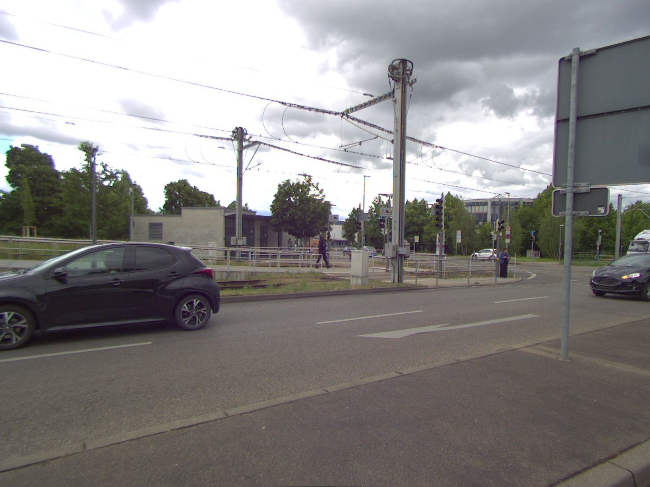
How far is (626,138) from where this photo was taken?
4672 mm

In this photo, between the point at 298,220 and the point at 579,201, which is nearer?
the point at 579,201

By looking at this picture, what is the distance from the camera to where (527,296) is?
11675 mm

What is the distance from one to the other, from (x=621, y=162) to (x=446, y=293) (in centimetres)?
774

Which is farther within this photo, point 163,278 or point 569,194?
point 163,278

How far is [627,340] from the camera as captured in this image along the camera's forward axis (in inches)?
233

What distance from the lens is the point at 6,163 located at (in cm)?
3629

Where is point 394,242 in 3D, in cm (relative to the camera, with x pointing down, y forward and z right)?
(-4, 1500, 258)

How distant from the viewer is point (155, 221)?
3196 centimetres

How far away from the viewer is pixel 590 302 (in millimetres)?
10946

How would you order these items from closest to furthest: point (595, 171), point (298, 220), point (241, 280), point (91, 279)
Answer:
point (595, 171), point (91, 279), point (241, 280), point (298, 220)

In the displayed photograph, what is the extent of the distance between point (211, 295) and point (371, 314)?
3323mm

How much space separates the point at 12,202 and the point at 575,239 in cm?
8233

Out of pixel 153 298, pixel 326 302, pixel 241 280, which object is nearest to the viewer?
pixel 153 298

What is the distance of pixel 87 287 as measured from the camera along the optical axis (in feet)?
19.9

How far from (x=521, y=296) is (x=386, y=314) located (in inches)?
220

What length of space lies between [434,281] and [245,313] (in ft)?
30.7

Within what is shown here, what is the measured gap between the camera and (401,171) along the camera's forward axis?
15.0 meters

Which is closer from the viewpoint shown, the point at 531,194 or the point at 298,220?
the point at 298,220

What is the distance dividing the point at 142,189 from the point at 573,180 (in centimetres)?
4755

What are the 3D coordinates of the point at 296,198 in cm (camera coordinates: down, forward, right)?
(-378, 3475, -250)

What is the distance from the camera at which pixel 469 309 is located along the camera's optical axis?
367 inches

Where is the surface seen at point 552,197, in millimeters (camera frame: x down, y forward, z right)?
(-564, 5200, 2935)
